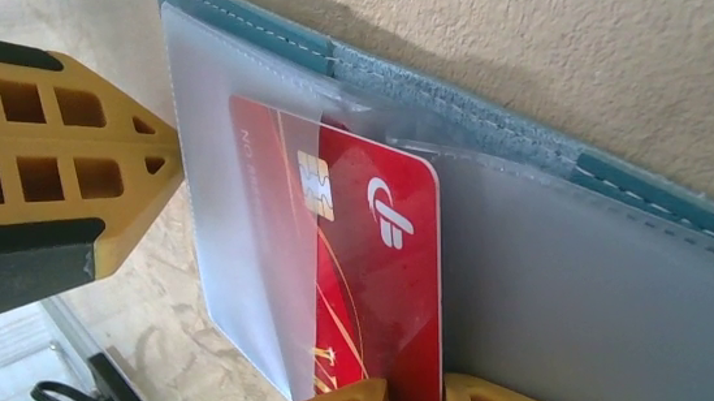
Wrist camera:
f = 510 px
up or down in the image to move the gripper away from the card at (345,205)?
down
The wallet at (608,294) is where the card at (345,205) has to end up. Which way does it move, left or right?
right
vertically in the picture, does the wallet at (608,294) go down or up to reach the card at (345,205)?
up
